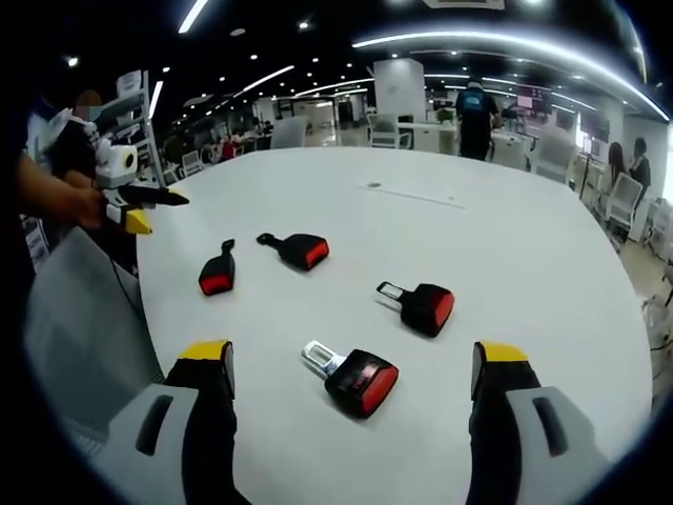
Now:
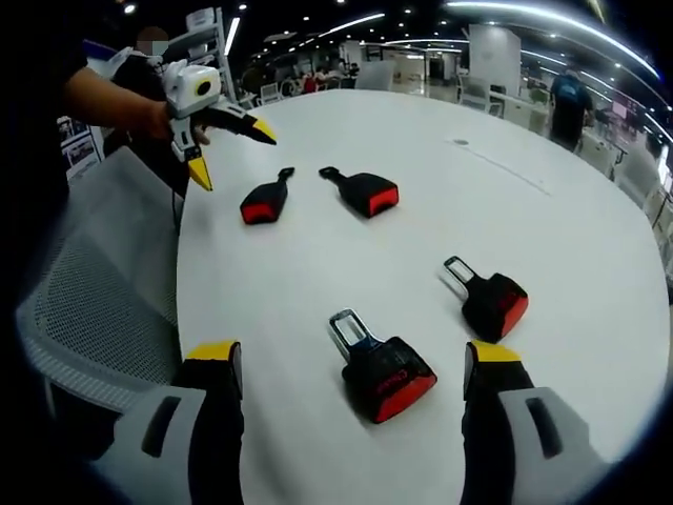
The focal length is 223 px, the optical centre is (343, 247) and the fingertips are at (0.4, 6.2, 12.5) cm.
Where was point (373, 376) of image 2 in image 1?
[348, 380]
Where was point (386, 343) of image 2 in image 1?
[349, 356]
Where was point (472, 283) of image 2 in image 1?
[403, 297]
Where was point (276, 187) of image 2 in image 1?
[224, 259]
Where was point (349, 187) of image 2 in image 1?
[286, 248]
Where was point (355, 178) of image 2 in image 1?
[290, 240]
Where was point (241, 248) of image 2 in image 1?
[209, 317]
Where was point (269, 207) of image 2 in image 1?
[224, 277]
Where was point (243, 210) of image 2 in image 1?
[202, 284]
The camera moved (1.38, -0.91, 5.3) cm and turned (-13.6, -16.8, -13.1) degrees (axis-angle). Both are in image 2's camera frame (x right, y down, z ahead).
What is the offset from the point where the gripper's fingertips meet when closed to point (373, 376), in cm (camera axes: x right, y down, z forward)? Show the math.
Match in image 1: (348, 380)
Lens distortion: large, but it mostly cancels out here
Corrected for the turn = (348, 380) rotated by (13.6, 16.8, 13.1) degrees = (388, 324)
Disparity in y = 324 - 376 = -52 px
Pixels from centre = 324 - 247 = 77 px
Depth = (focal length * move down - pixels from centre * move ahead) / disparity = (223 * (-0.91) - 77 * 5.3) / (-52) = (-202.93 - 408.1) / (-52) = -611.03 / (-52) = 11.8 cm
Right of the camera ~ 1.8 cm
Down from the camera ~ 7.8 cm
From the fingertips = (right, down, depth) - fingertips = (1.8, 7.8, 11.8) - (0.4, 6.2, 12.5) = (1.4, 1.6, -0.7) cm
Between the fingers? maybe
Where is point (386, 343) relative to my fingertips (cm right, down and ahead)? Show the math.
Match in image 1: (349, 356)
Lens distortion: small
Corrected for the turn = (349, 356) rotated by (13.6, 16.8, 13.1) degrees = (395, 305)
Disparity in y = 305 - 343 = -38 px
Pixels from centre = 305 - 247 = 58 px
Depth = (focal length * move down - pixels from centre * move ahead) / disparity = (223 * (-0.91) - 58 * 5.3) / (-38) = (-202.93 - 307.4) / (-38) = -510.33 / (-38) = 13.4 cm
Right of the camera ~ 2.8 cm
Down from the camera ~ 6.3 cm
From the fingertips = (right, down, depth) - fingertips = (2.8, 6.3, 13.4) - (0.4, 6.2, 12.5) = (2.4, 0.1, 0.9) cm
Between the fingers? maybe
